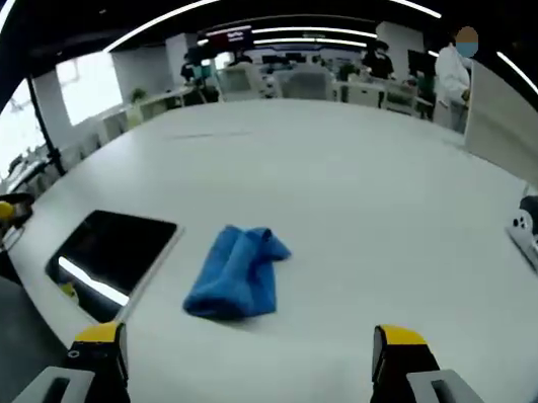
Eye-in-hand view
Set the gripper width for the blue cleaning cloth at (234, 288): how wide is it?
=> 7.2 cm.
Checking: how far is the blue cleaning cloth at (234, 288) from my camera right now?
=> 16.2 cm.
